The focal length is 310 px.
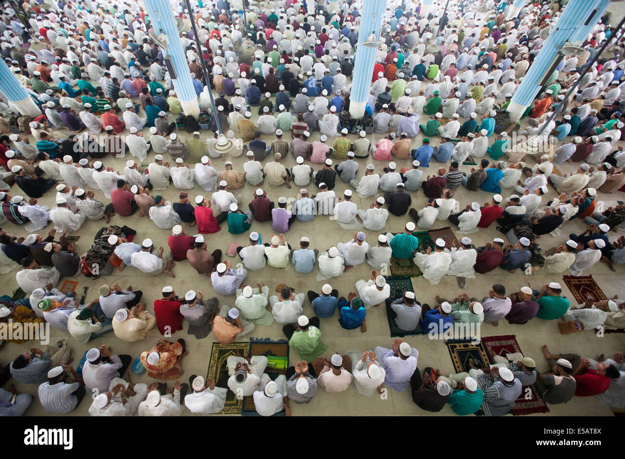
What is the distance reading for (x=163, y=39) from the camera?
6.62 meters

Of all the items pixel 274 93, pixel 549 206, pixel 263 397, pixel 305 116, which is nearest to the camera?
pixel 263 397

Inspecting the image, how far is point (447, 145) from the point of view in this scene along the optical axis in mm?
7484

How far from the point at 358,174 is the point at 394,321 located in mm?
3882

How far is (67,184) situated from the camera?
7039mm

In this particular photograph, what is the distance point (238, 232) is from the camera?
20.0 feet

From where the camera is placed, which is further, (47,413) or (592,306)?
(592,306)

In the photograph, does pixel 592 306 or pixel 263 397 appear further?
pixel 592 306

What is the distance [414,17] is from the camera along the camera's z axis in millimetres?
14977

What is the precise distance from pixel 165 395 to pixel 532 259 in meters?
6.49

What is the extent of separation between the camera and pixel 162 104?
348 inches

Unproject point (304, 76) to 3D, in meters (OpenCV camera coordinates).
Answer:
(-0.28, -5.36, 10.73)

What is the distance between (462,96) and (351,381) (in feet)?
30.8

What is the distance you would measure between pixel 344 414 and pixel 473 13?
19.3 m

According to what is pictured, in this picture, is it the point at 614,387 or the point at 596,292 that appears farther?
the point at 596,292

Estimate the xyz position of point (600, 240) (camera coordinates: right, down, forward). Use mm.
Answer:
(5046, 190, 5379)

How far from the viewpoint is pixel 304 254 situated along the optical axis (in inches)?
206

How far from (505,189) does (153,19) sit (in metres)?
9.10

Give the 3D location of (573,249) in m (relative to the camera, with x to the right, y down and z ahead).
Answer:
(4.68, 0.36, 5.50)

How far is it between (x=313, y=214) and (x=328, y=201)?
41cm

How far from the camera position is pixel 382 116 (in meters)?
8.38

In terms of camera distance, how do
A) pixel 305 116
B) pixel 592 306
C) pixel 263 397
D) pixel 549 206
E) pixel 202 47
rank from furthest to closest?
pixel 202 47 > pixel 305 116 > pixel 549 206 > pixel 592 306 > pixel 263 397

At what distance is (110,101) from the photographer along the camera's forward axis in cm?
937
